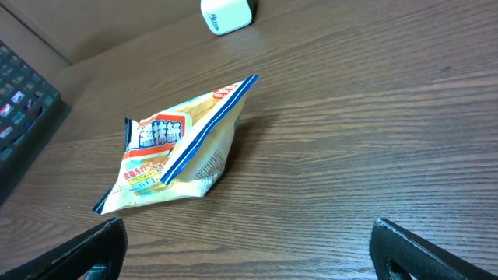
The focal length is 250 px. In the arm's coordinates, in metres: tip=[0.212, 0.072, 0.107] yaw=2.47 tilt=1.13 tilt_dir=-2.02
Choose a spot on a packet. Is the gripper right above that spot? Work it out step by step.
Packet: at (179, 141)
Where the gripper would land: (316, 279)
Error right in the picture ≈ -0.101 m
Error up in the picture ≈ 0.116 m
Picture right, in the arm's axes = (cos(yaw), sin(yaw)) = (cos(2.47), sin(2.47)) = (-0.783, 0.622)
Picture up, in the arm's axes = (-sin(yaw), cos(yaw)) = (-0.622, -0.783)
Move = error right · picture right + error up · picture up = -0.101 · (-0.783, 0.622) + 0.116 · (-0.622, -0.783) = (0.007, -0.154) m
Target = tip + move = (0.212, 0.072) + (0.007, -0.154) = (0.219, -0.082) m
Distance to move = √(0.007² + (-0.154)²) = 0.154 m
Lined up (within 0.02 m)? 0.154 ≥ 0.02, so no
